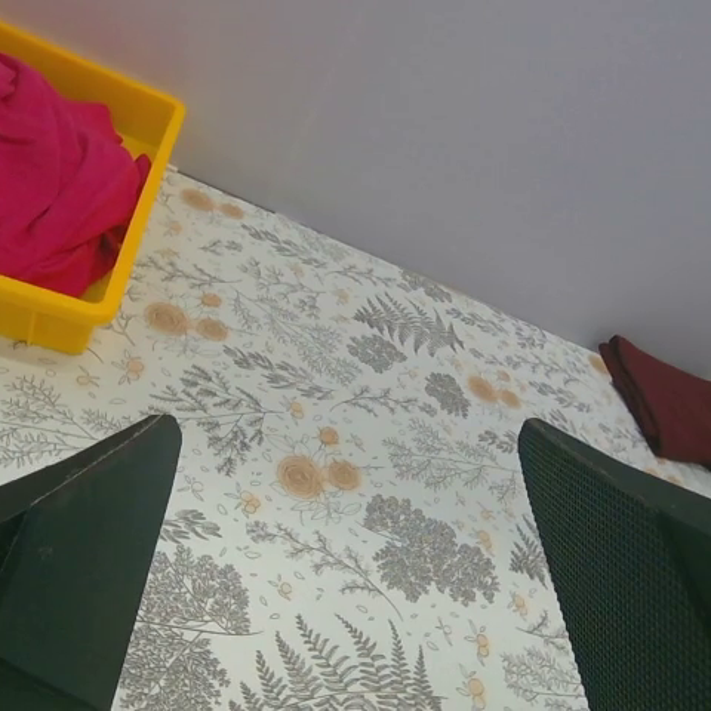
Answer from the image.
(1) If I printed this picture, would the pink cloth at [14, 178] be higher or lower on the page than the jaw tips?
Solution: Higher.
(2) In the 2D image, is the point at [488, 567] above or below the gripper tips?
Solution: Below.
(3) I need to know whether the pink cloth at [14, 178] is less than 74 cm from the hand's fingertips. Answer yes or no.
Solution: Yes.
